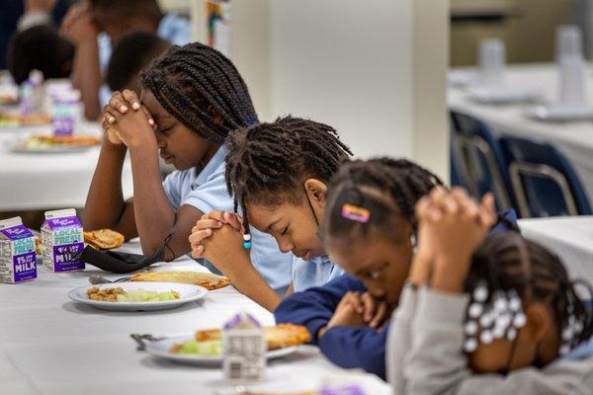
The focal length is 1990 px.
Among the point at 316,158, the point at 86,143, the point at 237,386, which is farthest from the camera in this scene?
the point at 86,143

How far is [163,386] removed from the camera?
295 cm

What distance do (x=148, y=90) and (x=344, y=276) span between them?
1.47 metres

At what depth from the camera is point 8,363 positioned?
128 inches

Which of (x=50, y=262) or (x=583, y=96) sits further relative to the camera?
(x=583, y=96)

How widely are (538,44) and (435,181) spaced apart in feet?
51.6

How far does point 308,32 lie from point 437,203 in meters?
4.12

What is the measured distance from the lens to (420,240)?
261cm

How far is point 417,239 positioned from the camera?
3025mm

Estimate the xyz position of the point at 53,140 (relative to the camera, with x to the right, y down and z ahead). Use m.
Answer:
(-0.97, -0.23, 7.98)

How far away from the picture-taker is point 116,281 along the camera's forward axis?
14.0 ft

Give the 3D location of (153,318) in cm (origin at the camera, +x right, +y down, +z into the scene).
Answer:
(-27, 23, 375)

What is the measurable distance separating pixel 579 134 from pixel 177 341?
4900 mm

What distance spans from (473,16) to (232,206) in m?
14.0

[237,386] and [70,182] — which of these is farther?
[70,182]

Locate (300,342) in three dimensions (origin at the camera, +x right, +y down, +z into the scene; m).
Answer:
(0.01, 0.24, 3.24)

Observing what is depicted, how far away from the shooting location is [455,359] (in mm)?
2619

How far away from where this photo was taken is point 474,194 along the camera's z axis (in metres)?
8.70

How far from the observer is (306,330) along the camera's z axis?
3.32 meters

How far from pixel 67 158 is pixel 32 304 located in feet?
11.5

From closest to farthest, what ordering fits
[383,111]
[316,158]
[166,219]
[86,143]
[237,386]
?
[237,386] → [316,158] → [166,219] → [383,111] → [86,143]

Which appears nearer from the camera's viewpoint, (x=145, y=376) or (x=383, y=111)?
(x=145, y=376)

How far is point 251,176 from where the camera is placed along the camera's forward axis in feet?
12.9
